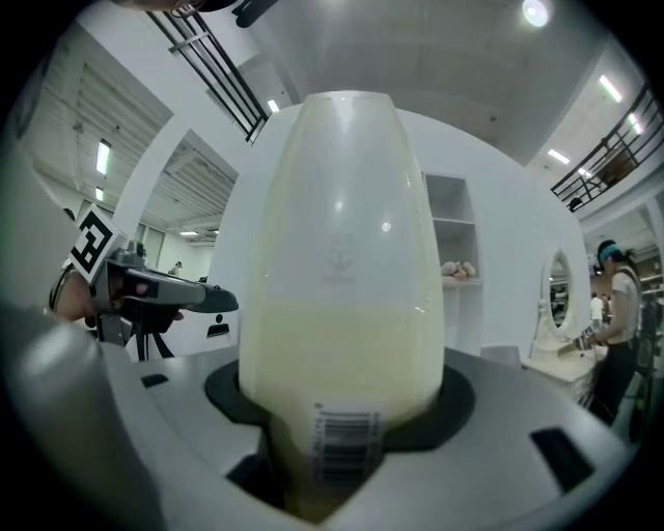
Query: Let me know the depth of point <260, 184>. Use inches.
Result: Around 53.8 in.
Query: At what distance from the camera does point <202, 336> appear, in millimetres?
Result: Around 618 mm.
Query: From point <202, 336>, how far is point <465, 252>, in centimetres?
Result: Around 145.9 cm.
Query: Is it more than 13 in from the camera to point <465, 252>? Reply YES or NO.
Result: YES.
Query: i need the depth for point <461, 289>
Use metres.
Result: Around 0.762 m.
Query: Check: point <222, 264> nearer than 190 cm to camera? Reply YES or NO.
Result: YES.
